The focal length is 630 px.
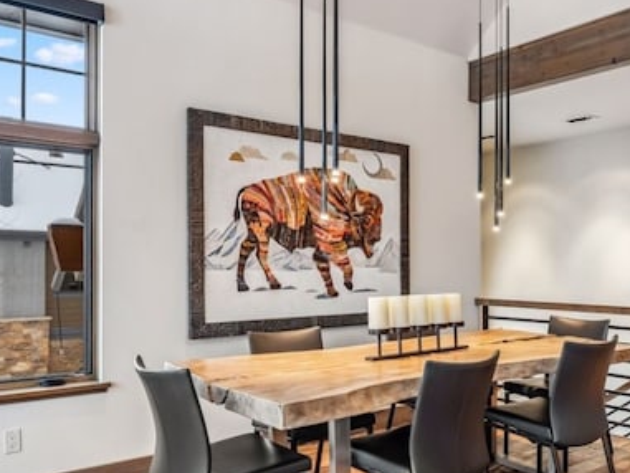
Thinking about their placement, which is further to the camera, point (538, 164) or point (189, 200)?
point (538, 164)

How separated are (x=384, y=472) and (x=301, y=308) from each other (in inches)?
73.0

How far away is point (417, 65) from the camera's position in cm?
491

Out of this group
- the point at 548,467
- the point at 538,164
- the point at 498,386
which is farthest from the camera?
the point at 538,164

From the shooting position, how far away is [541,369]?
2904 mm

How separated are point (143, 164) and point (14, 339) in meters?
1.14

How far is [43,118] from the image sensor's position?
3.53 metres

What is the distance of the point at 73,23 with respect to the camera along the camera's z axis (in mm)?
3645

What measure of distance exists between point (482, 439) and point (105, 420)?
2.12 metres

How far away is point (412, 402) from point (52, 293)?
6.61 ft

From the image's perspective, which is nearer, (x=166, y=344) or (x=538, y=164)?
(x=166, y=344)

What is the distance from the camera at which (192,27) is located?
3923 mm

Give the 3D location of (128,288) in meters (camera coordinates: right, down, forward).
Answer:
(-1.02, 0.29, 3.66)

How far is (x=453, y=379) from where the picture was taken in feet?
7.56

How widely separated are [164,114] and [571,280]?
4.92 meters

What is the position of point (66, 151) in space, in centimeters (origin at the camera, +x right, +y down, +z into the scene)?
(-130, -45, 359)

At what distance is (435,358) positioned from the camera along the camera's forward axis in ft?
9.86

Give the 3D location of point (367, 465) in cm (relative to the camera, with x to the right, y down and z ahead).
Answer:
(22, 95, 258)

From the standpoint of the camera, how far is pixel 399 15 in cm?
463

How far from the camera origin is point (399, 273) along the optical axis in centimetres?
474

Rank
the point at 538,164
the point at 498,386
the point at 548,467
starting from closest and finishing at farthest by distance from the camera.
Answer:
the point at 548,467
the point at 498,386
the point at 538,164

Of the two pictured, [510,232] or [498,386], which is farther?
[510,232]

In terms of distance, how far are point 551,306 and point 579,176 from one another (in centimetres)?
292
